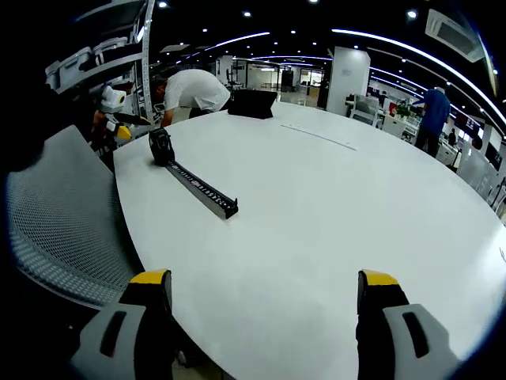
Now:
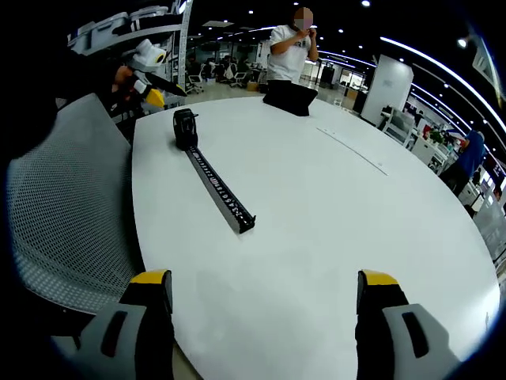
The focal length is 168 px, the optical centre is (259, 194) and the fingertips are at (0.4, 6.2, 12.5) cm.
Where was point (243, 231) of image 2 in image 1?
[229, 216]
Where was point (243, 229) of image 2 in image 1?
[228, 214]
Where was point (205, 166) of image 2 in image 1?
[185, 174]
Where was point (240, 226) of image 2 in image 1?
[225, 212]
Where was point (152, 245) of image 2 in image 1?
[147, 246]
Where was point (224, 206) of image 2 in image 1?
[208, 199]
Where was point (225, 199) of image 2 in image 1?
[208, 194]
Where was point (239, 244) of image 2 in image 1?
[227, 228]
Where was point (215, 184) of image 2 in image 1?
[196, 184]
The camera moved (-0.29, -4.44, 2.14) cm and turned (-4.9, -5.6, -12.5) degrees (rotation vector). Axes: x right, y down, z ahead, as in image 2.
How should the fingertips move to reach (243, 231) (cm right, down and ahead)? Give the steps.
Match in image 1: (229, 216)
Lens distortion: small
Corrected for the turn = (229, 216) rotated by (4.9, 5.6, 12.5) degrees = (243, 196)
Disparity in y = 196 − 231 = -35 px
Pixels from centre = 196 − 194 = 2 px
Depth = (focal length × move down − pixels from centre × move ahead) ÷ disparity = (168 × (-4.44) − 2 × 2.14) ÷ (-35) = (-745.92 − 4.28) ÷ (-35) = -750.2 ÷ (-35) = 21.4 cm
Right of the camera = (x − centre x) × depth ÷ focal length = (243 − 259) × 21.4 ÷ 168 = -2.0 cm
Down from the camera = (y − centre y) × depth ÷ focal length = (231 − 194) × 21.4 ÷ 168 = 4.7 cm
From the fingertips = (right, down, depth) − fingertips = (-2.0, 4.7, 21.4) − (0.4, 6.2, 12.5) = (-2.4, -1.5, 8.9) cm
Between the fingers? no
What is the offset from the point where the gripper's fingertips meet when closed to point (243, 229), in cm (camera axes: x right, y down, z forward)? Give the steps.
Match in image 1: (228, 214)
Lens distortion: small
Corrected for the turn = (228, 214) rotated by (4.9, 5.6, 12.5) degrees = (243, 194)
Disparity in y = 194 − 229 = -35 px
Pixels from centre = 194 − 194 = 0 px
Depth = (focal length × move down − pixels from centre × move ahead) ÷ disparity = (168 × (-4.44) − 0 × 2.14) ÷ (-35) = (-745.92 − 0) ÷ (-35) = -745.92 ÷ (-35) = 21.3 cm
Right of the camera = (x − centre x) × depth ÷ focal length = (243 − 259) × 21.3 ÷ 168 = -2.0 cm
Down from the camera = (y − centre y) × depth ÷ focal length = (229 − 194) × 21.3 ÷ 168 = 4.4 cm
From the fingertips = (right, down, depth) − fingertips = (-2.0, 4.4, 21.3) − (0.4, 6.2, 12.5) = (-2.4, -1.8, 8.8) cm
Between the fingers? no
